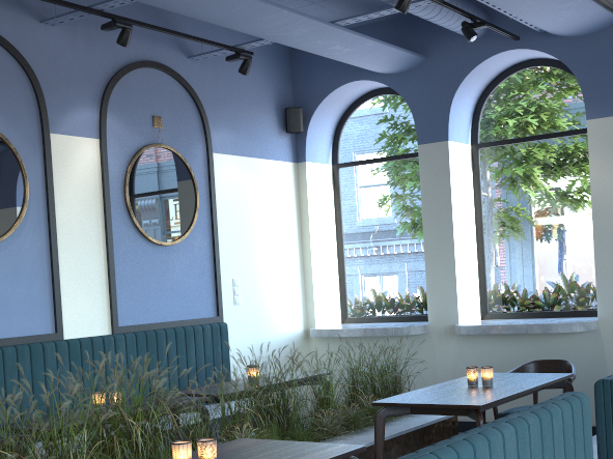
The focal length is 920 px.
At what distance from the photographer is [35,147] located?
6842 mm

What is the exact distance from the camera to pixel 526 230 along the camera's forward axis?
8499 mm

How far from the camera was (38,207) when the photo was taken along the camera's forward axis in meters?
6.81

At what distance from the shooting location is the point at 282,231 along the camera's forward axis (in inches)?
360

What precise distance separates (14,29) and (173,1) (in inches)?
51.8

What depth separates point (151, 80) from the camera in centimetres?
787

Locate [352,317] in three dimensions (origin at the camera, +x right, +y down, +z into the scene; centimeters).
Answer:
(48, 93, 962)

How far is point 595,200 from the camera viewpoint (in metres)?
7.62

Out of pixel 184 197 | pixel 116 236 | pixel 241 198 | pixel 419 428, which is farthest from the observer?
pixel 241 198

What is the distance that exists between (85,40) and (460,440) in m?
5.44

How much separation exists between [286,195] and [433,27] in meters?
2.15

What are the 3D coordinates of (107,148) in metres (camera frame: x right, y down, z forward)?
(-1.56, -0.63, 7.40)

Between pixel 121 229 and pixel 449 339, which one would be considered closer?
pixel 121 229

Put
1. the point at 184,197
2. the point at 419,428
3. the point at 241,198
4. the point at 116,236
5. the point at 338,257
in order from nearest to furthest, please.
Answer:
the point at 419,428, the point at 116,236, the point at 184,197, the point at 241,198, the point at 338,257

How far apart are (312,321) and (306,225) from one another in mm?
981

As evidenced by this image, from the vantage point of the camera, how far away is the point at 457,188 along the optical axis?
28.0ft

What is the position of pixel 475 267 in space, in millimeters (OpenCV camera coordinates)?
(1614, 366, 8711)

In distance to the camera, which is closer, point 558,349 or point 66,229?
point 66,229

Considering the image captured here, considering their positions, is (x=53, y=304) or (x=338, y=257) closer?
(x=53, y=304)

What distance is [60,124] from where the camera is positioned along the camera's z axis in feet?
23.1

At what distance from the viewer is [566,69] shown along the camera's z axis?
8.28 meters

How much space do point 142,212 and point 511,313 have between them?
3.52m

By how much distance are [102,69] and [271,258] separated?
98.8 inches
